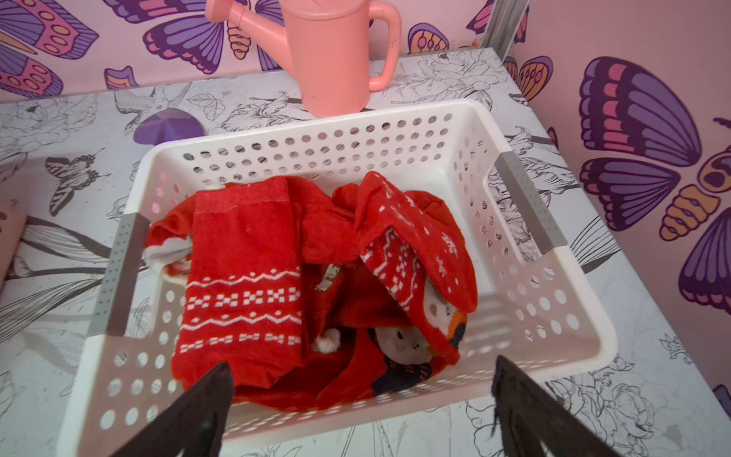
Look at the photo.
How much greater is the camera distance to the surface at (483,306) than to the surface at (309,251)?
Approximately 5.7 cm

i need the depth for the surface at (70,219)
Approximately 28.7 cm

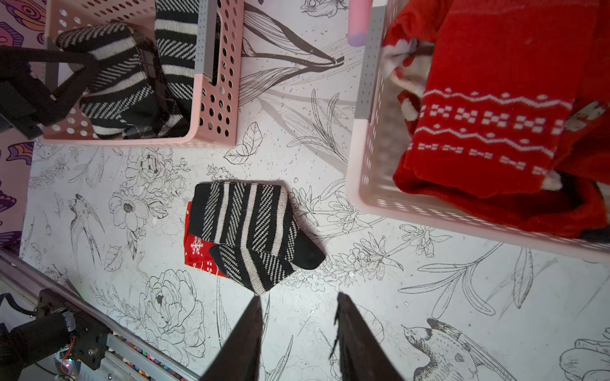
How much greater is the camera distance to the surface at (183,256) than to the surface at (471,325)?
Approximately 11.9 cm

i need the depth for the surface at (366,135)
Approximately 16.0 cm

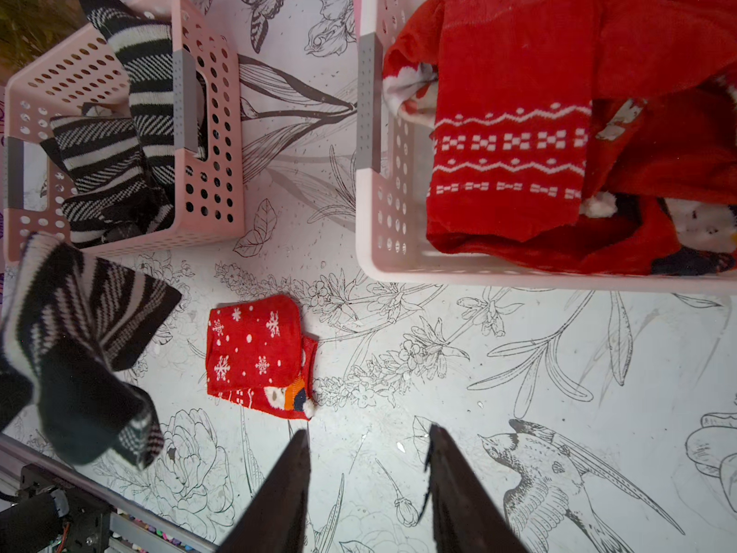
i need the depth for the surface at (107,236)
Approximately 29.9 cm

